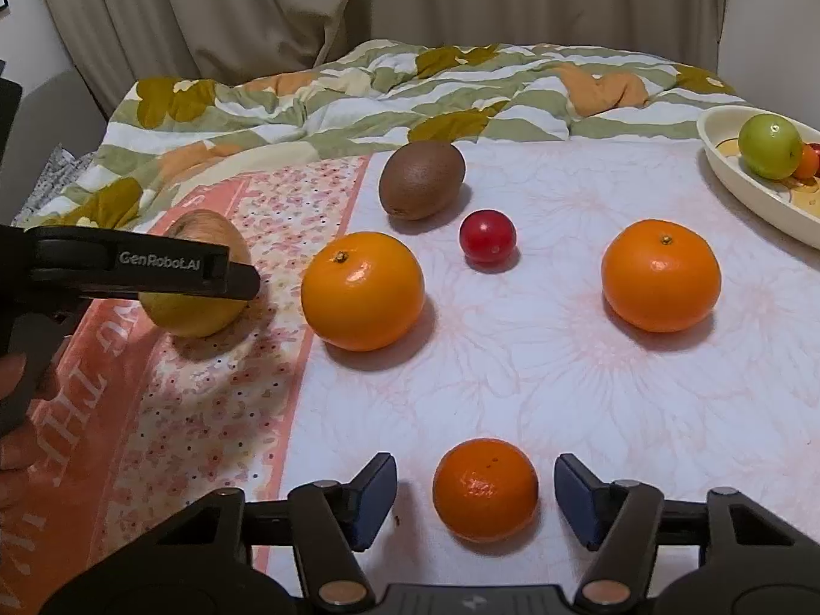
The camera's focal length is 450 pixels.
> Which is farther away in this picture, the small orange mandarin located at (486, 489) or the brown oval kiwi located at (423, 179)?
Of the small orange mandarin located at (486, 489) and the brown oval kiwi located at (423, 179), the camera is farther from the brown oval kiwi.
> Give me the depth of the small glossy red ball-shaped fruit located at (488, 236). Round it.
The photo places the small glossy red ball-shaped fruit located at (488, 236) at a depth of 9 in.
> I want to know how far the oval cream dish located at (786, 218) is from the camera. Round it.
From the lens, the oval cream dish located at (786, 218) is about 9 in away.
